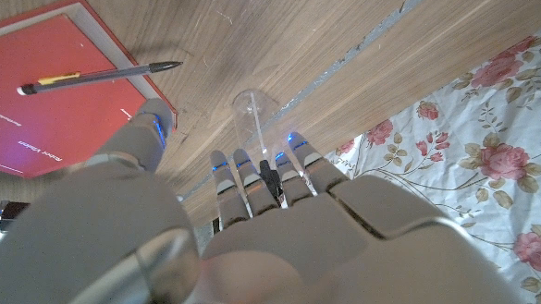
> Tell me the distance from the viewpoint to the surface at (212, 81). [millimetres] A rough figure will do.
287 mm.
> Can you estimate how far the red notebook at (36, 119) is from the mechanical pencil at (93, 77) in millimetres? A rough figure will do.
Somewhere around 98 mm.
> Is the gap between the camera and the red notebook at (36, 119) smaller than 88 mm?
No
